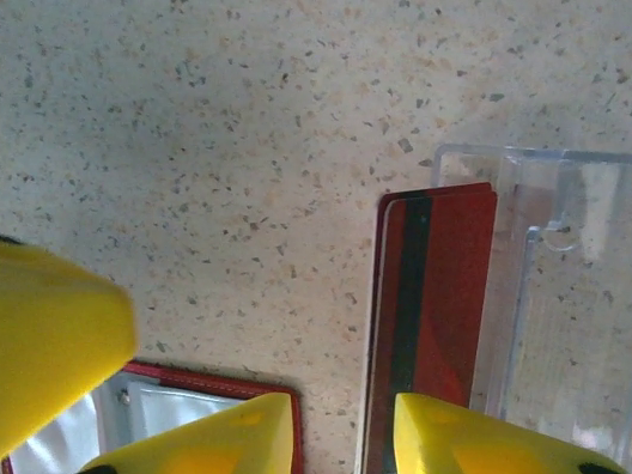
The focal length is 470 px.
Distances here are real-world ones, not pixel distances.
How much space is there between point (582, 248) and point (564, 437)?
5.8 cm

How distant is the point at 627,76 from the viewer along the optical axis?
115 mm

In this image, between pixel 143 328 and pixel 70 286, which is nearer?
pixel 70 286

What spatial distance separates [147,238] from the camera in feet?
0.597

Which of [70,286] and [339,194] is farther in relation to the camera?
[339,194]

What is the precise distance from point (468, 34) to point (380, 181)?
1.89 inches

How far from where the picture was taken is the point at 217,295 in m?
0.174

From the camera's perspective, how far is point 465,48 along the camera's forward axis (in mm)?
129

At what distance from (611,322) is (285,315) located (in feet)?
0.331

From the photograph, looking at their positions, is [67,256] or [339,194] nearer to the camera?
[339,194]

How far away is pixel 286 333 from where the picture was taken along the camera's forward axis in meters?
0.166

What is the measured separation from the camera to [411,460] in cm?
7.4

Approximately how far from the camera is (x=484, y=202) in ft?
0.400

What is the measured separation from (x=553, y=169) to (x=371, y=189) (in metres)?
0.052

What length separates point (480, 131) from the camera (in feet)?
0.430

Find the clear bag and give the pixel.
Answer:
[621, 274]

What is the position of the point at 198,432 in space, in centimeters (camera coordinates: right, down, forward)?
(-1.8, 3.1, 7.4)

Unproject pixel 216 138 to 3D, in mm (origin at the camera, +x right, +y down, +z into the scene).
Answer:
(-34, -34, 163)
